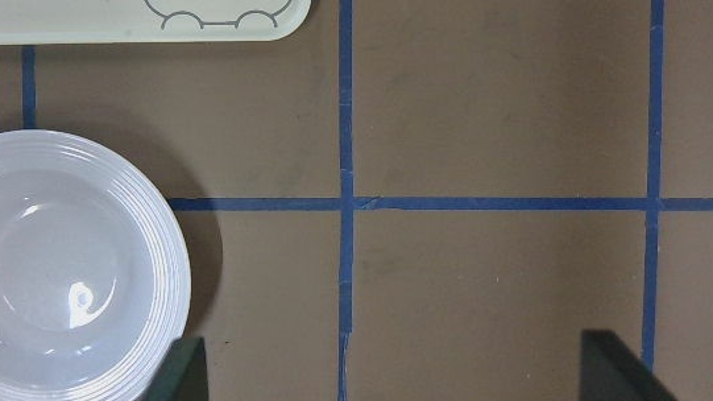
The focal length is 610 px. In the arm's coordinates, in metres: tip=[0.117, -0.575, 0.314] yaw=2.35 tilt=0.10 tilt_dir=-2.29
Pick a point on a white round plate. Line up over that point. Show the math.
White round plate: pixel (56, 261)
Where the gripper would land: (364, 205)
Error right in the picture ≈ -0.240 m
Error up in the picture ≈ -0.038 m
Picture right, in the arm's axes = (cos(yaw), sin(yaw)) = (cos(2.35), sin(2.35)) = (-0.703, 0.711)
Picture up, in the arm's axes = (-sin(yaw), cos(yaw)) = (-0.711, -0.703)
Move = error right × picture right + error up × picture up = -0.240 × (-0.703, 0.711) + (-0.038) × (-0.711, -0.703) = (0.196, -0.144) m
New position = tip + move = (0.117, -0.575) + (0.196, -0.144) = (0.313, -0.719) m
Distance to move = √(0.196² + (-0.144)²) = 0.243 m
Lined up before the move (within 0.02 m)? 0.243 ≥ 0.02, so no
